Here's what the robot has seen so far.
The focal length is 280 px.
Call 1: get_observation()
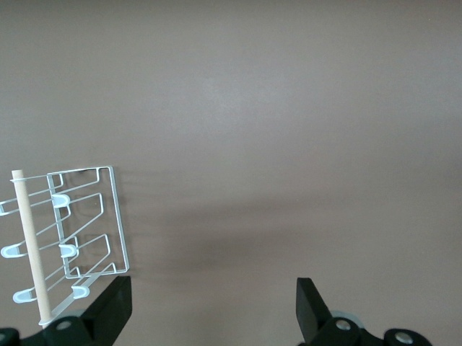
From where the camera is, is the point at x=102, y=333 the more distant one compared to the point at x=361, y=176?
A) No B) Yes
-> A
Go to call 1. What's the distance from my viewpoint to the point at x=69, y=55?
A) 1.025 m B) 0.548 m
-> B
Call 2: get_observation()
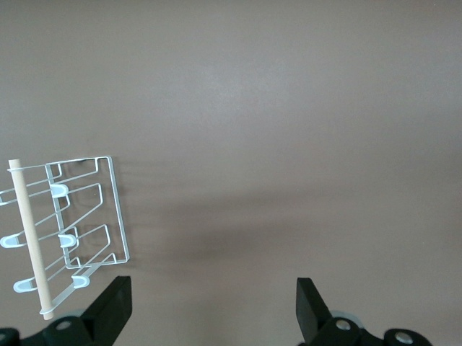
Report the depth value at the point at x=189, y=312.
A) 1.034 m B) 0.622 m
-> B
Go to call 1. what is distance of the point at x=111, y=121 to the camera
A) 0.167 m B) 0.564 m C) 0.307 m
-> B
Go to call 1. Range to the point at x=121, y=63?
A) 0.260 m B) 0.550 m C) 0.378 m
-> B
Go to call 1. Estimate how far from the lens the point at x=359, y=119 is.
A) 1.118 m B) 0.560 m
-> B
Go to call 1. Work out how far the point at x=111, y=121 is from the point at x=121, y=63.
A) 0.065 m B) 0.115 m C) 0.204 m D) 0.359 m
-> B
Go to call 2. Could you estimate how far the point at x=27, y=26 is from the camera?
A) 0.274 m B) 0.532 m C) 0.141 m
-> B
